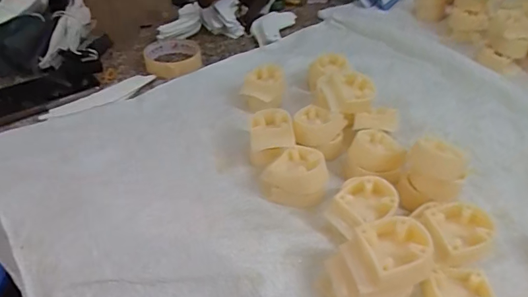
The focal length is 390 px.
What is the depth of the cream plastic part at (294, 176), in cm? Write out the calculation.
Edge pixels: (259, 176), (329, 176)
Physical size ≈ 6.9 cm
Size in the image = 329 - 259 = 70 px
Distance = focal length × physical size / size in the image = 390 × 6.9 / 70 = 38.4 cm
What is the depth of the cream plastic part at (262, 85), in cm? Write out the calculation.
Edge pixels: (262, 65), (262, 109)
Physical size ≈ 5.7 cm
Size in the image = 109 - 65 = 44 px
Distance = focal length × physical size / size in the image = 390 × 5.7 / 44 = 50.5 cm
